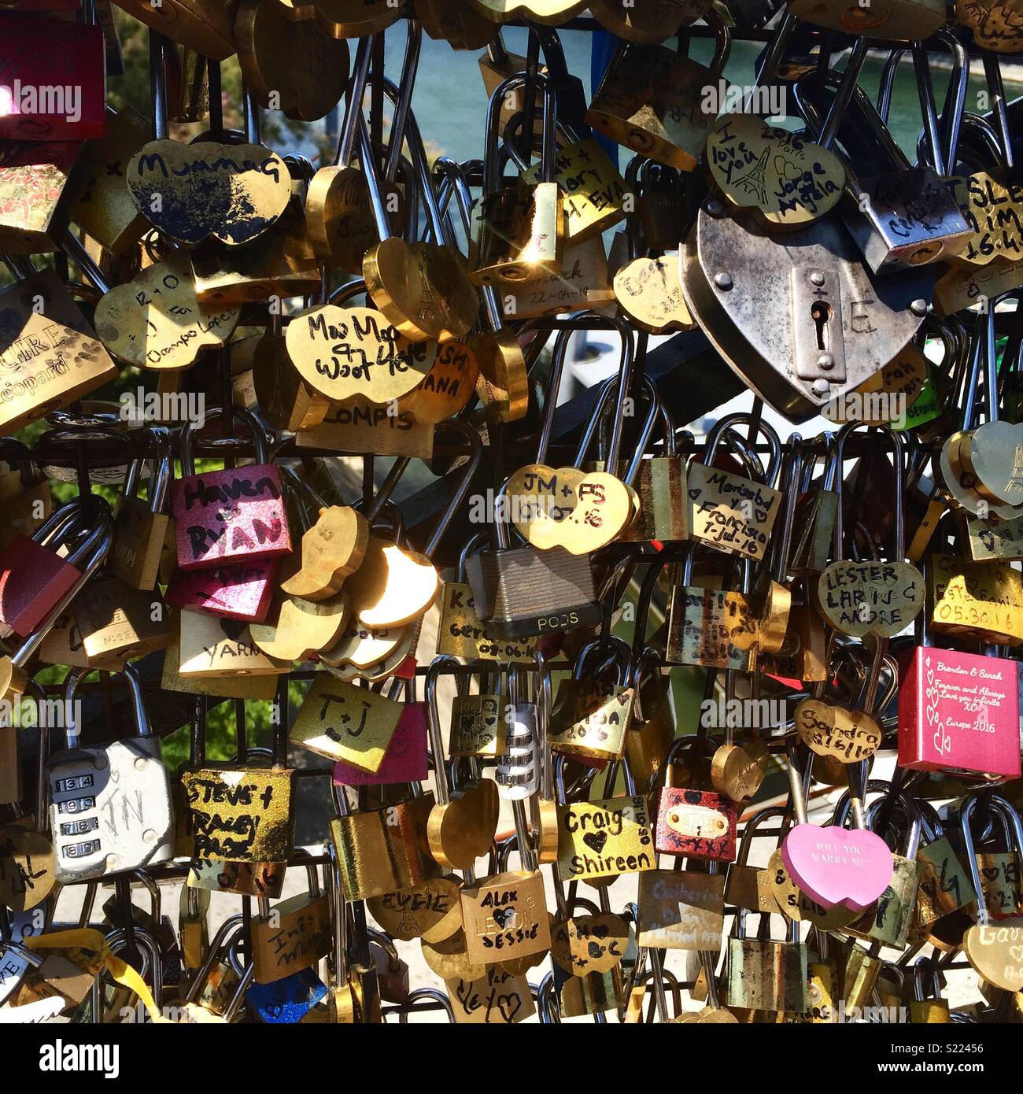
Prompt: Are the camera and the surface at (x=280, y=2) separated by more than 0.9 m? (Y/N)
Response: N.

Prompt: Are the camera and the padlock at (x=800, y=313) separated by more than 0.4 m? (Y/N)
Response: Y.

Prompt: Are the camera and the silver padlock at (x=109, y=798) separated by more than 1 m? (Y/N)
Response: N.

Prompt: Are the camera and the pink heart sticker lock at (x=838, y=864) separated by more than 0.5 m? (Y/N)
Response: Y.

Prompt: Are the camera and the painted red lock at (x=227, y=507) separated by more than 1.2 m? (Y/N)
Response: N.

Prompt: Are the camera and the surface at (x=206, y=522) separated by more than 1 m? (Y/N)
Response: N.

